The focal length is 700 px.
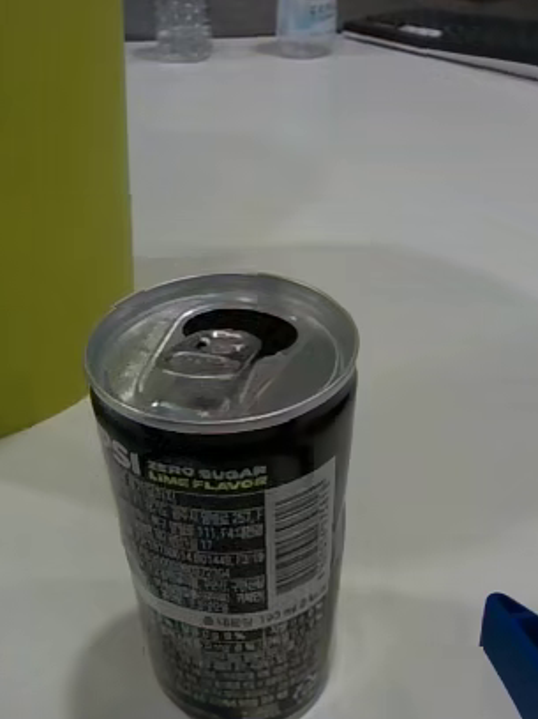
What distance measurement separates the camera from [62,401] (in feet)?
0.924

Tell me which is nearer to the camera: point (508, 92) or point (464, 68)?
point (508, 92)

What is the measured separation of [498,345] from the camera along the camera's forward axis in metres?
0.317

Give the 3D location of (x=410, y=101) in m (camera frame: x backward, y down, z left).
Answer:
(-0.628, -0.221, -0.121)

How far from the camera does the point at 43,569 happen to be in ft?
0.707

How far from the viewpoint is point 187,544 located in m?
0.130

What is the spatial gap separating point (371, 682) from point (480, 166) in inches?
15.63

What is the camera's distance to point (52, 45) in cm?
21.8

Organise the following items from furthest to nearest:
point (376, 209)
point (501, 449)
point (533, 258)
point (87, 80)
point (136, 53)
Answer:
point (136, 53) → point (376, 209) → point (533, 258) → point (501, 449) → point (87, 80)

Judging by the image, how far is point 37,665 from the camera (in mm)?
186

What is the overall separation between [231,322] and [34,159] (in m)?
0.125

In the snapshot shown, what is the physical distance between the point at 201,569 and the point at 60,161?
0.530 ft

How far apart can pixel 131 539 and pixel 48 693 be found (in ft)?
0.239

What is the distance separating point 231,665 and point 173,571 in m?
0.033

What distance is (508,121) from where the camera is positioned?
0.574m

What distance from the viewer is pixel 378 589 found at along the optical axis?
8.22 inches

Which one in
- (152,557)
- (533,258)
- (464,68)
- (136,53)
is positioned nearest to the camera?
(152,557)

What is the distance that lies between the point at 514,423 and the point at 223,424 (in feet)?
0.619

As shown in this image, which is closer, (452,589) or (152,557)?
(152,557)

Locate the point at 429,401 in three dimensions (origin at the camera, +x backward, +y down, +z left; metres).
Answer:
(-0.285, 0.018, -0.064)

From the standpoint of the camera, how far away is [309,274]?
37.7 centimetres

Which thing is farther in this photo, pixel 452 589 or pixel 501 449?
pixel 501 449

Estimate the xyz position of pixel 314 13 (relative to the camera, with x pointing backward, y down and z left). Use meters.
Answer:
(-0.741, -0.351, -0.045)
